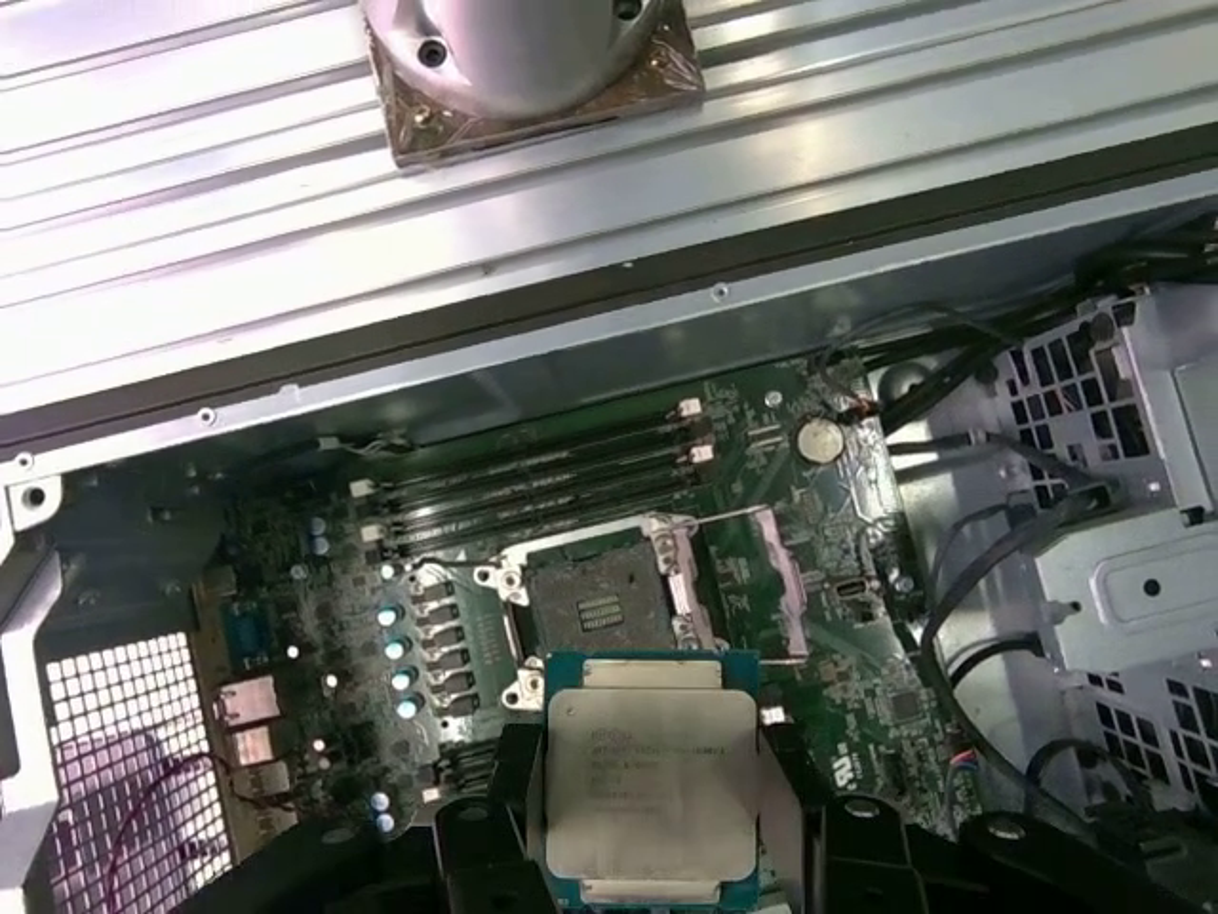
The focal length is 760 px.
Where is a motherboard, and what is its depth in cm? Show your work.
Pixel: (373, 560)
Edges: (214, 599), (923, 594)
Apparent size = √((923 − 214)² + (599 − 594)²) = 709 px
Actual size ≈ 31.1 cm
Depth = focal length × actual size ÷ apparent size = 760 × 31.1 ÷ 709 = 33.3 cm
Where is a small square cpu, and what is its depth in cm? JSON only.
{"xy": [649, 732], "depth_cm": 15.4}
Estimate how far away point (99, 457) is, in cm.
19.7
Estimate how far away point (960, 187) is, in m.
0.20
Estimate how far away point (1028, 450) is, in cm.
33.3
